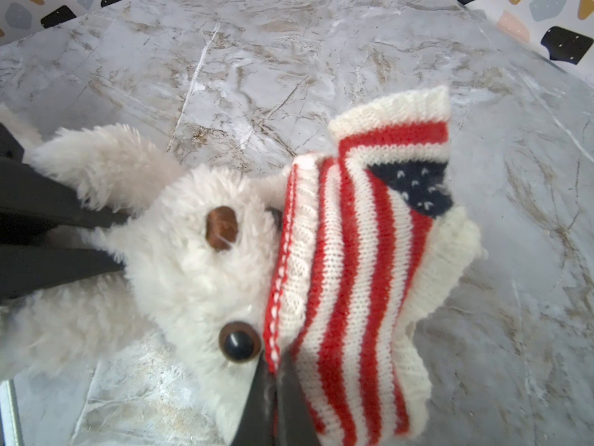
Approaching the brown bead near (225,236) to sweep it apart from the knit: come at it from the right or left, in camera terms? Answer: right
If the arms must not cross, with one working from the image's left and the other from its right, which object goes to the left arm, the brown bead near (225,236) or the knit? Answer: the brown bead
